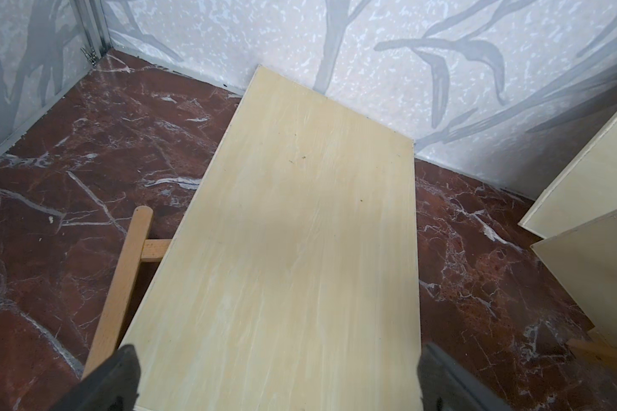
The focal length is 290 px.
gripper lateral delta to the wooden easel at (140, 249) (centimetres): left 14
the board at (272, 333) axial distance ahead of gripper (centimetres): 13
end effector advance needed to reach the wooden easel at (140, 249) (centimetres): 17
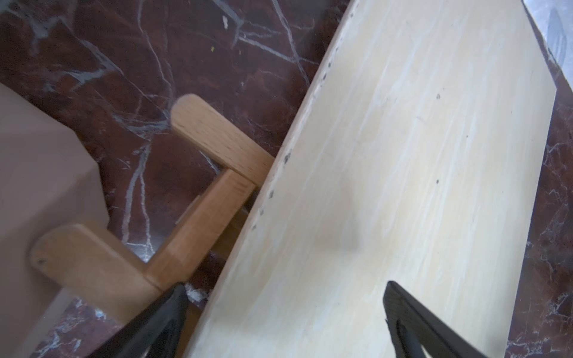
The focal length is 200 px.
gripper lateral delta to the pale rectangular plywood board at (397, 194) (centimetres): right 7
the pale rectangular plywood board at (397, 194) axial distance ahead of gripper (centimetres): 5
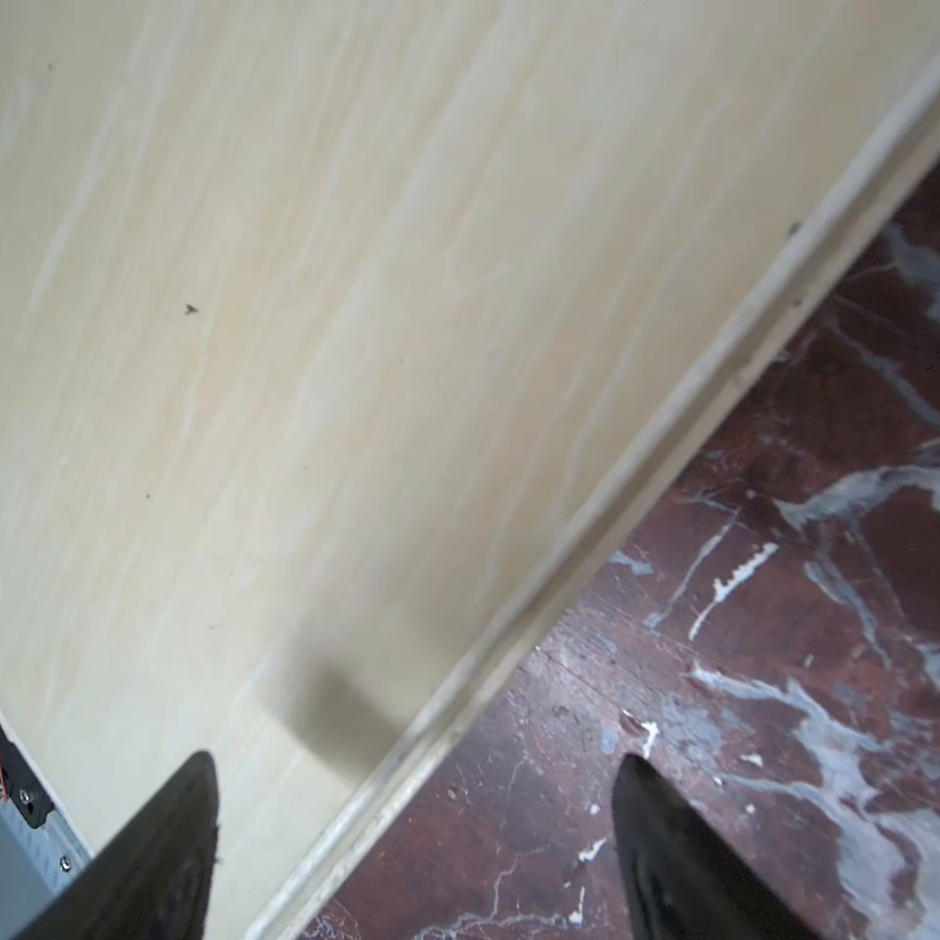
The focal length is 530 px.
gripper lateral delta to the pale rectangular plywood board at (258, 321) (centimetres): left 3
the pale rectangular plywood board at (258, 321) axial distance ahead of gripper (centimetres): 4
